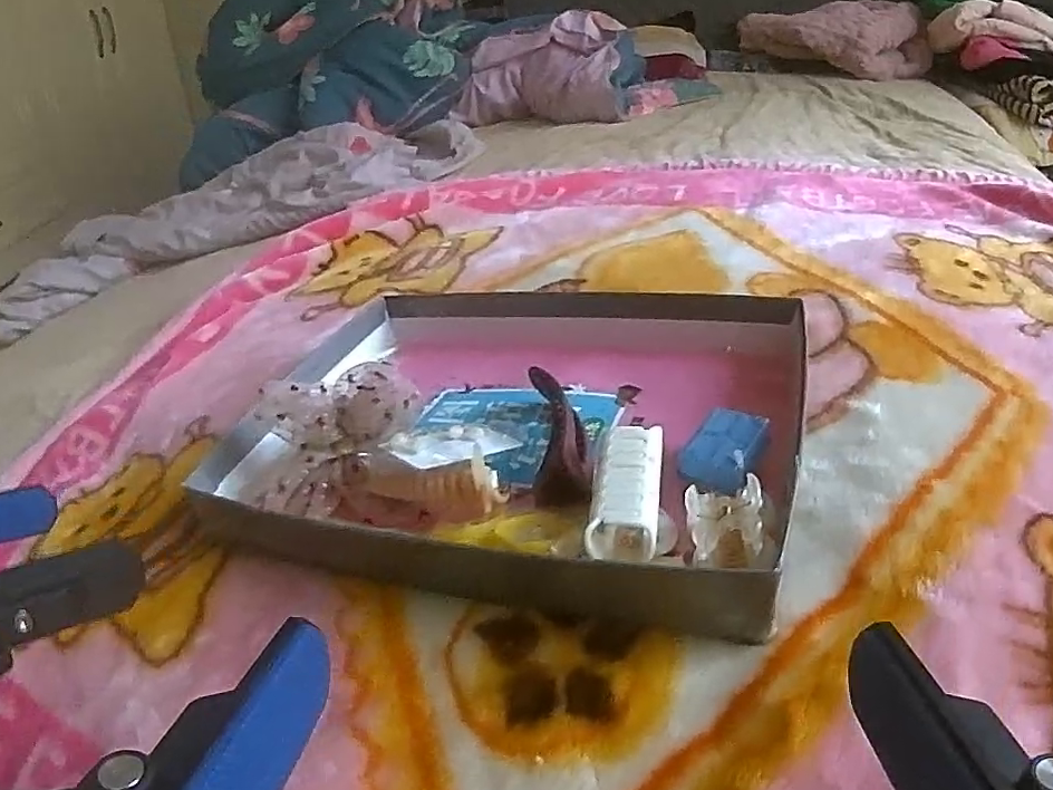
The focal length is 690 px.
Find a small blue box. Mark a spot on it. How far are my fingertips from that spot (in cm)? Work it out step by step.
Where the fingertips would meet: at (594, 633), depth ~ 12.9 cm
Small blue box: at (723, 443), depth ~ 31.0 cm
Forward = object depth - fingertip depth = 31.0 - 12.9 = 18.1 cm
Right of the fingertips ~ 6.1 cm
Down from the fingertips ~ -3.7 cm
Total distance = sqrt(forward**2 + right**2 + down**2) = sqrt(18.1**2 + 6.1**2 + (-3.7)**2) = 19.5 cm
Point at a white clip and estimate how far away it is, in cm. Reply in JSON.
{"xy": [625, 488], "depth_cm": 27.7}
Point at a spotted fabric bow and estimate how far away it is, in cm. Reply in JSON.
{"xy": [344, 410], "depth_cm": 34.4}
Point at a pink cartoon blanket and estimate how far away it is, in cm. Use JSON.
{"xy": [1041, 404], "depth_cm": 34.1}
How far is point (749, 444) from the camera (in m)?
0.31
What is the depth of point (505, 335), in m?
0.47
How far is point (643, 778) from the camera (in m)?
0.22
